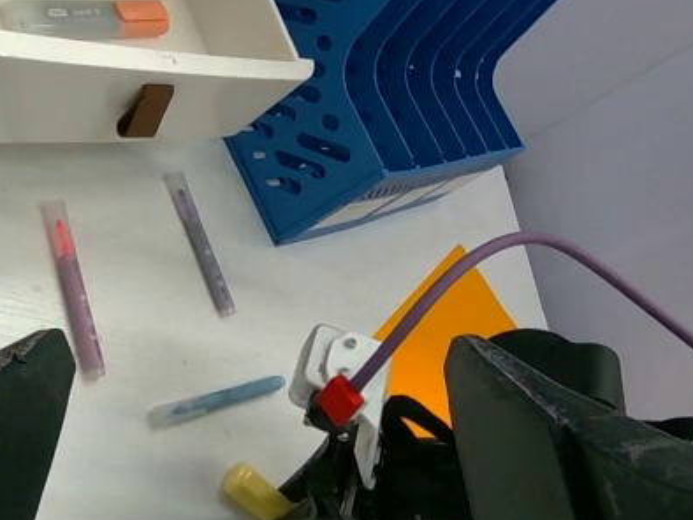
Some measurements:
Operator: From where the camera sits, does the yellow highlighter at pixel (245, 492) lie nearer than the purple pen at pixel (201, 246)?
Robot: yes
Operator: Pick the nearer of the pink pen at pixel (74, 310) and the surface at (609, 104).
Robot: the pink pen at pixel (74, 310)
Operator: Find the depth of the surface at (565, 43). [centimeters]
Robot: 96.2 cm
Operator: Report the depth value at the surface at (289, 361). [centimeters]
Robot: 54.9 cm
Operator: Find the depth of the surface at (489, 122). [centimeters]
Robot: 74.4 cm
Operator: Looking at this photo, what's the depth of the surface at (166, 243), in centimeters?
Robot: 50.5 cm
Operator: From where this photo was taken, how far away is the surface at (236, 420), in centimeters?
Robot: 48.3 cm
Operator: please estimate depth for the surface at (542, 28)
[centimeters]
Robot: 93.3 cm
